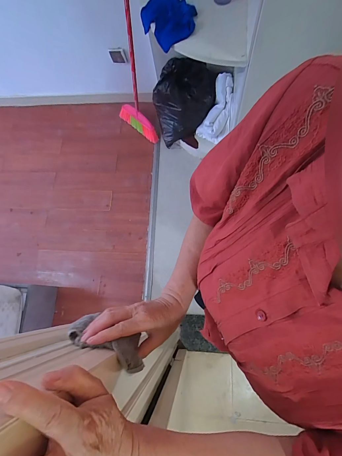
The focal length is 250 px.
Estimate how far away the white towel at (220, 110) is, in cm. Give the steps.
Endpoints: (231, 74), (207, 140)
Physical span ≈ 37.4 cm
Span in the image = √((231 − 207)² + (140 − 74)²) = 70 px
Distance = focal length × physical span / span in the image = 250 × 37.4 / 70 = 133.6 cm
